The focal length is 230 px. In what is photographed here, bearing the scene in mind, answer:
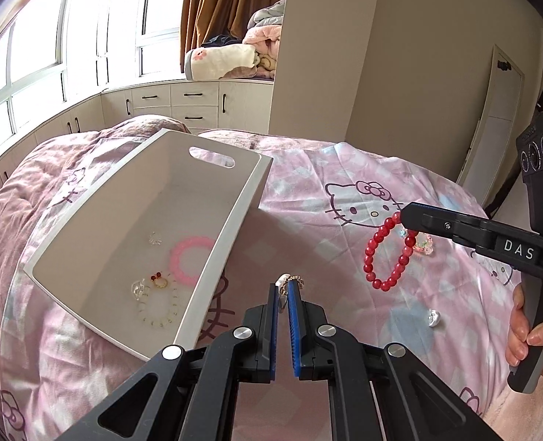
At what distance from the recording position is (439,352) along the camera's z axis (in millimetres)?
204

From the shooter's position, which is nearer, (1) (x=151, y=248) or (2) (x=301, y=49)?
(1) (x=151, y=248)

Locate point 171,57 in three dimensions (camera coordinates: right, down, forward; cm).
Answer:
(-95.8, -157.0, 158.0)

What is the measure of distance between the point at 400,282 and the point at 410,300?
3.3 cm

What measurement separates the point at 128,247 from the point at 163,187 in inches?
5.16

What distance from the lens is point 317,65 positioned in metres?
0.81

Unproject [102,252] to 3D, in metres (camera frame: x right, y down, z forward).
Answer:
(-0.217, 0.038, 0.229)

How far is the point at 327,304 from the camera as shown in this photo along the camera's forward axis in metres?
0.26

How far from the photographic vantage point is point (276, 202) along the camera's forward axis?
1.291 feet

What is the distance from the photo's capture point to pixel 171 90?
4.072 ft

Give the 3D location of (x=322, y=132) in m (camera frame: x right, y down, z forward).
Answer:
(0.247, -0.436, 1.033)

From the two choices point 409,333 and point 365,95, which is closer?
point 409,333

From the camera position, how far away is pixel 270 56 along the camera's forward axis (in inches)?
45.17

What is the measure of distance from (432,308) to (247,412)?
28.9 cm

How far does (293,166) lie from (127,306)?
39.9 cm

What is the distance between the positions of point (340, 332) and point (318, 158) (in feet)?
1.56

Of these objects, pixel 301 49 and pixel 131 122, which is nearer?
pixel 131 122

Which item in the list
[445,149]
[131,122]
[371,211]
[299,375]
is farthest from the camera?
[445,149]

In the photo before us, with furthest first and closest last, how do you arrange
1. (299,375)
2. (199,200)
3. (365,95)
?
1. (365,95)
2. (199,200)
3. (299,375)

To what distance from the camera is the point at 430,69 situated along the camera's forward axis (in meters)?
0.74

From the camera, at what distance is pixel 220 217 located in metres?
0.34

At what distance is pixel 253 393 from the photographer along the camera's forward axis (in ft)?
0.57

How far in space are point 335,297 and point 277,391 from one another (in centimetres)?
13.9
